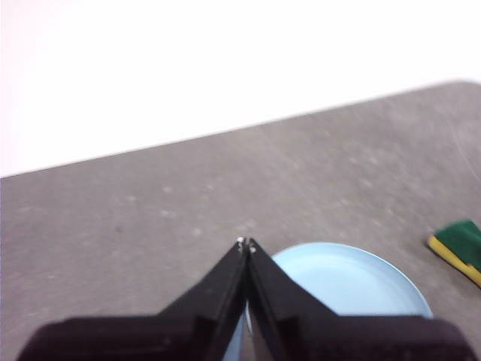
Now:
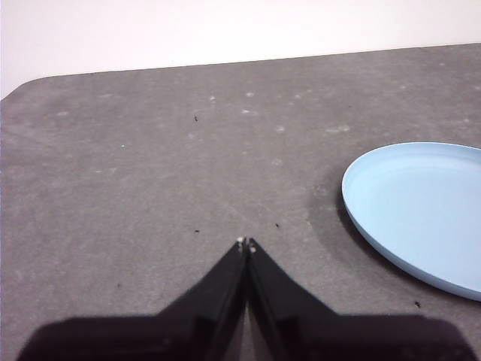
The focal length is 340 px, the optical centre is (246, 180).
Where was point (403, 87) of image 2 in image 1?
[296, 166]
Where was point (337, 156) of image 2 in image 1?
hidden
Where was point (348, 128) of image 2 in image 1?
[253, 223]
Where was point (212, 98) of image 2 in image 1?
[132, 198]
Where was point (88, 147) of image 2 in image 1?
[17, 285]
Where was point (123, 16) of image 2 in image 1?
[32, 122]
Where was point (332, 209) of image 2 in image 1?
hidden
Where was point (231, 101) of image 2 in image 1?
[151, 200]
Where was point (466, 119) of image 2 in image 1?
[344, 200]
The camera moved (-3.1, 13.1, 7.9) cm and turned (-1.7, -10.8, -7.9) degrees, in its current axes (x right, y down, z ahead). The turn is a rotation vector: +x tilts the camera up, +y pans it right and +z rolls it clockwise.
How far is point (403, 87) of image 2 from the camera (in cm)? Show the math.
In image 1: (296, 166)
Lens distortion: small
Corrected for the turn = (296, 166) rotated by (1.7, 10.8, 7.9) degrees = (366, 167)
Shift in y = 167 - 87 = 80 px
Pixels from centre = 167 - 180 = -13 px
Depth = (focal length * move down - pixels from centre * move ahead) / shift = (340 * 13.1 - (-13) * 7.9) / 80 = (4454 - (-102.7)) / 80 = 4556.7 / 80 = 57.0 cm
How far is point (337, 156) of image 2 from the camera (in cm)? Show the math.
In image 1: hidden, so can't triangulate
Estimated depth ~ 40.3 cm
